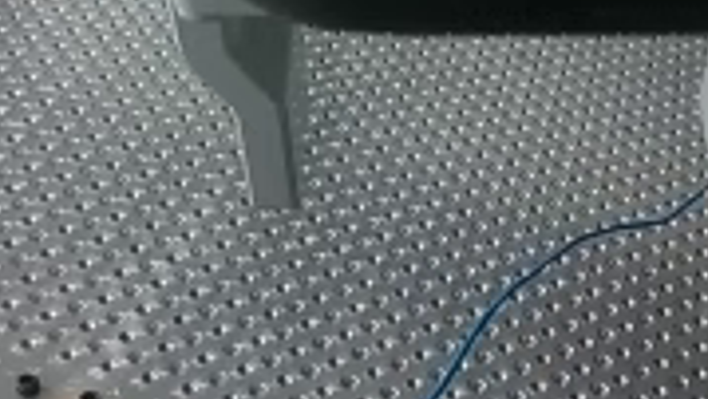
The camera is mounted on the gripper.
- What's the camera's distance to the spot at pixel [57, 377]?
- Approximately 56.6 cm
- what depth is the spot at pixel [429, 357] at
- Approximately 60.5 cm
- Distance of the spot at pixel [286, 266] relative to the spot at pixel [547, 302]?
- Approximately 14.2 cm
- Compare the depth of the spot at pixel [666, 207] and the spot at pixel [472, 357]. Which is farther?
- The spot at pixel [666, 207]
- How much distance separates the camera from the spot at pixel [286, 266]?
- Approximately 64.4 cm
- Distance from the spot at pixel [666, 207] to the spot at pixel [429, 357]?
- Approximately 20.9 cm
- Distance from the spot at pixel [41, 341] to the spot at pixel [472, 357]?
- Approximately 21.0 cm
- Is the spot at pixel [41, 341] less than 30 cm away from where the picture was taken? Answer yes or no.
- No
